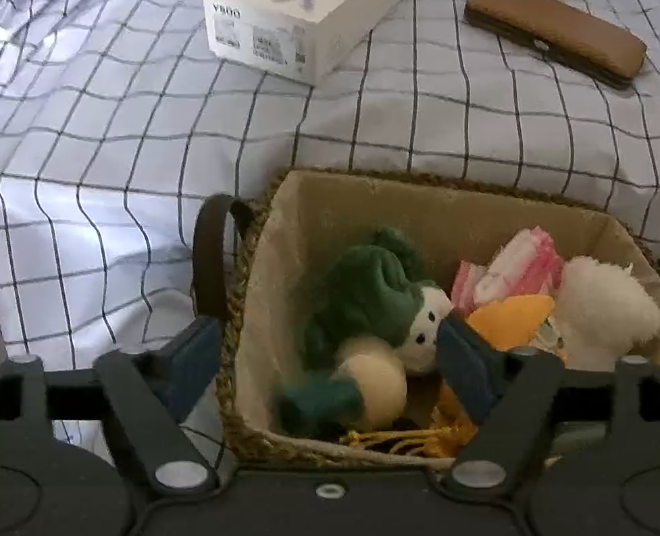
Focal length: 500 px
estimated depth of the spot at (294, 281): 28 cm
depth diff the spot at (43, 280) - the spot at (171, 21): -5 cm
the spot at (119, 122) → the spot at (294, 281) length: 16 cm
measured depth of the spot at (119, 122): 31 cm
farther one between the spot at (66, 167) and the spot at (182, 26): The spot at (182, 26)
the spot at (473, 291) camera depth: 28 cm
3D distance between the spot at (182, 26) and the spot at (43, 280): 23 cm
